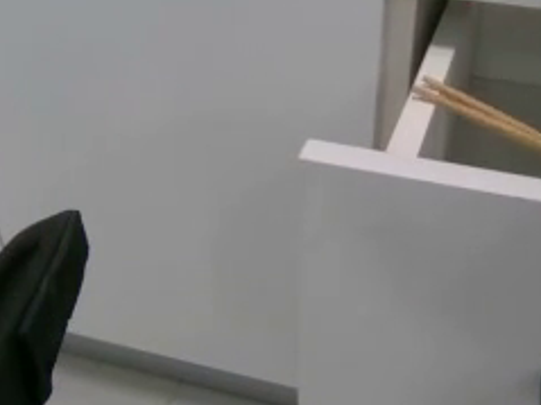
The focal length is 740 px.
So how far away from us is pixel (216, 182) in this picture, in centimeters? 63.1 cm
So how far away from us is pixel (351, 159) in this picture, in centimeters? 34.3 cm
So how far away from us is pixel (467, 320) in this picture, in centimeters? 36.5 cm
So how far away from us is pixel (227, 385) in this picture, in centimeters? 83.4 cm
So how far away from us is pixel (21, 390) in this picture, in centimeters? 10.2 cm
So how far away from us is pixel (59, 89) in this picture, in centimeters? 63.1 cm
